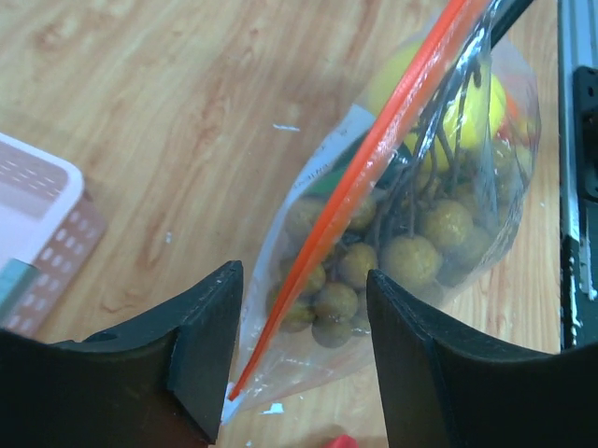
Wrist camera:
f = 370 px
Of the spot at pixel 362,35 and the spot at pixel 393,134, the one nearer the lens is the spot at pixel 393,134.
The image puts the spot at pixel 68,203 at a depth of 0.22 m.
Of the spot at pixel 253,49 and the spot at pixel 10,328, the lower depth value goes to the spot at pixel 10,328.
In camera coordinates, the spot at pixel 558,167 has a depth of 0.40 m.
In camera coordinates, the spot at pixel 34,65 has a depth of 0.35 m.
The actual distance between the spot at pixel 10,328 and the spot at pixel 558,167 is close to 0.51 m.
